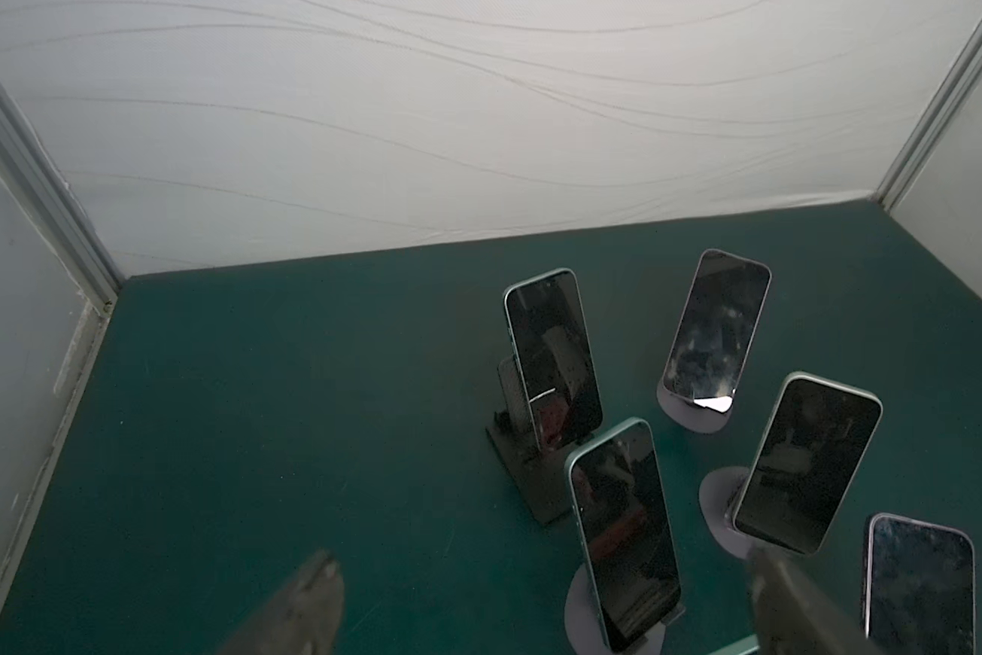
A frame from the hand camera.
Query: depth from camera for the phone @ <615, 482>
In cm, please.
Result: ~33.9 cm
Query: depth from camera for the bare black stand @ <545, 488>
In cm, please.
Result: ~48.1 cm
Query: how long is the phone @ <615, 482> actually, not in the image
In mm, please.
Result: ~146 mm
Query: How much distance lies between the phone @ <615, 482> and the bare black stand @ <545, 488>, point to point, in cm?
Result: ~15.9 cm
